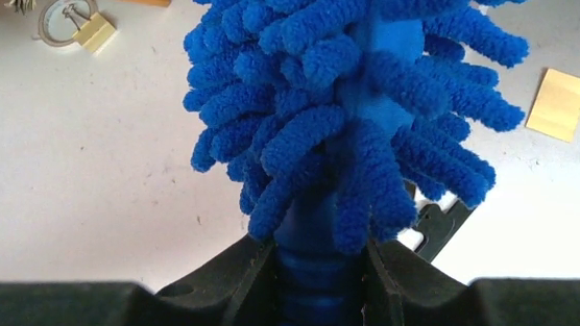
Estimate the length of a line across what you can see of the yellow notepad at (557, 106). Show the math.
Physical size ≈ 7.6 cm
Edges: (547, 135), (570, 75)
Apparent size = √((570 − 547)² + (135 − 75)²) = 64 px
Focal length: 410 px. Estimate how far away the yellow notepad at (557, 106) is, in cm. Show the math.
Distance = focal length × physical size ÷ apparent size = 410 × 7.6 ÷ 64 = 48.7 cm
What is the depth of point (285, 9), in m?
0.08
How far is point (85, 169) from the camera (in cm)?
54.0
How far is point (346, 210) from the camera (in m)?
0.09
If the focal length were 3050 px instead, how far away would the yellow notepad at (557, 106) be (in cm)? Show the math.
Distance = focal length × physical size ÷ apparent size = 3050 × 7.6 ÷ 64 = 362.2 cm
